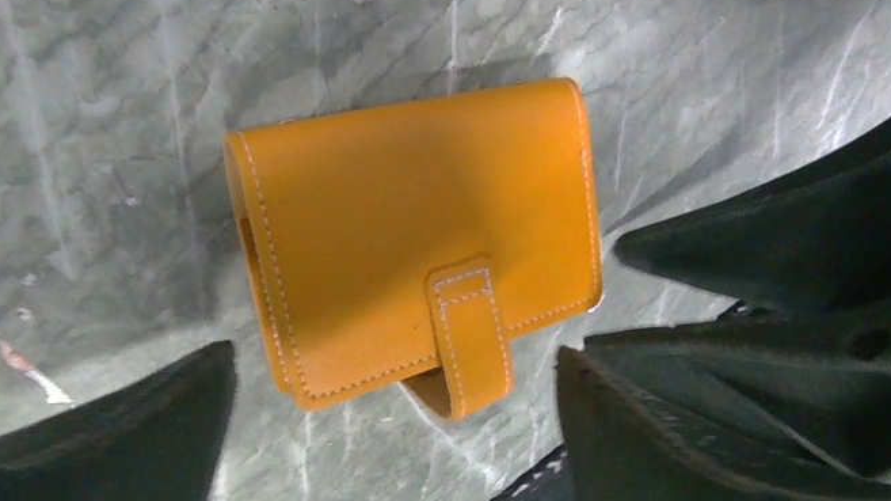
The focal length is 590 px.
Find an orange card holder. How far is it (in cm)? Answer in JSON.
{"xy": [412, 205], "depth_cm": 15.2}
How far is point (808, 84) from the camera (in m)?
0.262
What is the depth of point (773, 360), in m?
0.145
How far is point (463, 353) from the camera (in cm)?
16.4
